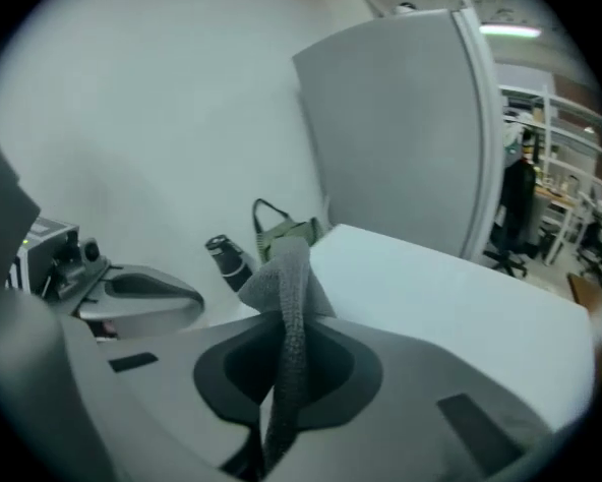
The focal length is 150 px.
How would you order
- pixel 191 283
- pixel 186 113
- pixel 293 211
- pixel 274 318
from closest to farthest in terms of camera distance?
pixel 274 318 → pixel 186 113 → pixel 191 283 → pixel 293 211

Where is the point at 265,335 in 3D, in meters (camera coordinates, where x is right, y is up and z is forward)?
(-0.020, -0.054, 0.079)

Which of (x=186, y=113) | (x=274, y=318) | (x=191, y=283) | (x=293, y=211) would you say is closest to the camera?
(x=274, y=318)

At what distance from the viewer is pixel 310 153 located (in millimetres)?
675

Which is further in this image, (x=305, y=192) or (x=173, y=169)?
(x=305, y=192)

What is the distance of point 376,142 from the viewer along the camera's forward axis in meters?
0.429

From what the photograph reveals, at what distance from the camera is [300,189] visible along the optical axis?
69.1 cm

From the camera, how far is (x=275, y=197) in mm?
620

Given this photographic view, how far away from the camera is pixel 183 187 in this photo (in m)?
0.399

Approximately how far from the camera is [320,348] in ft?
0.259

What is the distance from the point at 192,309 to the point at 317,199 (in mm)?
734

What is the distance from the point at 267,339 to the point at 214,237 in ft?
1.647

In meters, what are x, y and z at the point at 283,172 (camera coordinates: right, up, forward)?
(-0.074, 0.291, 0.614)

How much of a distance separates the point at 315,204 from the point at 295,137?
0.335 metres

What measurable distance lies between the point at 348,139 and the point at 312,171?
25.4cm

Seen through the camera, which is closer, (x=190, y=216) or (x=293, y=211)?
(x=190, y=216)

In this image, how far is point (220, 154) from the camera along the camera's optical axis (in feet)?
1.452

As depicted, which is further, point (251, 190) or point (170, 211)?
point (251, 190)

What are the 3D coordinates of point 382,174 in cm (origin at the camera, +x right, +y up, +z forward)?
(29.0, 23.3, 48.2)

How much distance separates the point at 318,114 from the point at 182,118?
18.73 inches

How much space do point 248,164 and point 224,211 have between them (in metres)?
0.197

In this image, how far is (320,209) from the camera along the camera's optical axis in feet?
2.635

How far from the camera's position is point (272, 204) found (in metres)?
0.619
